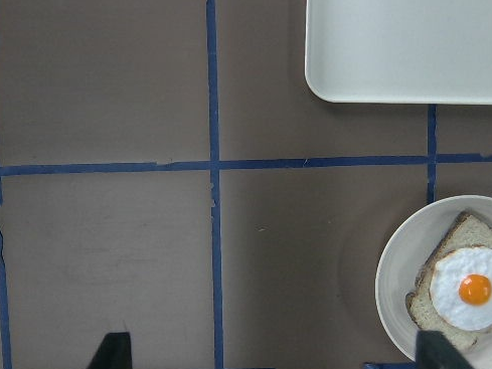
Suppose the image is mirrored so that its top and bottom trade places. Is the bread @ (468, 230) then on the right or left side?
right

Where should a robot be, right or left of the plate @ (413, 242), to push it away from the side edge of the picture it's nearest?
right

